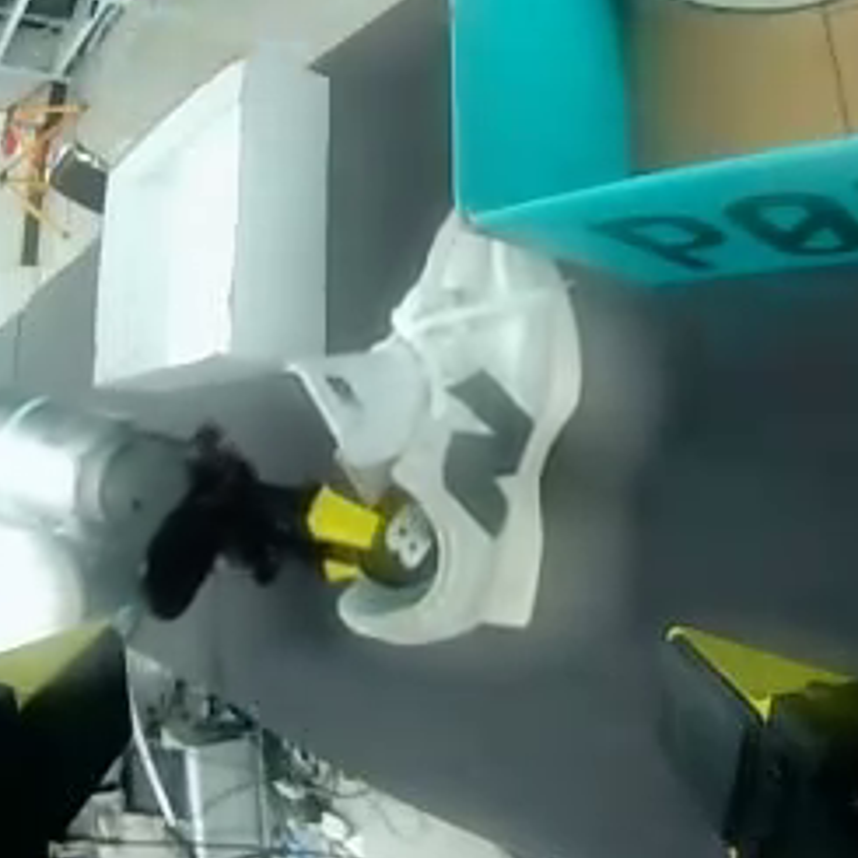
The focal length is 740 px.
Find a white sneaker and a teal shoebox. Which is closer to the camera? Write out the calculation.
White sneaker: at (453, 407), depth ≈ 43.3 cm
Teal shoebox: at (523, 103), depth ≈ 35.5 cm
Compare the depths: 35.5 < 43.3
Closer to the camera: teal shoebox
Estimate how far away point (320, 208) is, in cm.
67.6
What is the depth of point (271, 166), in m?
0.644
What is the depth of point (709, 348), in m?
0.390
